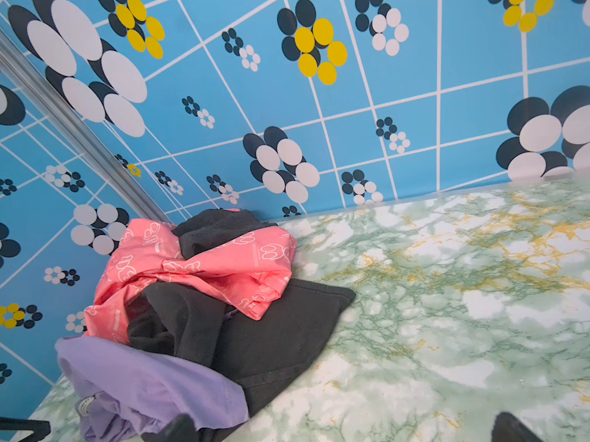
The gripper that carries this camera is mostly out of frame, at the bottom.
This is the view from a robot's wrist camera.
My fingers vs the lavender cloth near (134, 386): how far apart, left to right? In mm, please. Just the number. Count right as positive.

-258

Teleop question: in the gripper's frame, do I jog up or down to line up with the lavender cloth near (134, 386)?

down

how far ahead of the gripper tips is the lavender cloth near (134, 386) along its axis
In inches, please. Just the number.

8.4

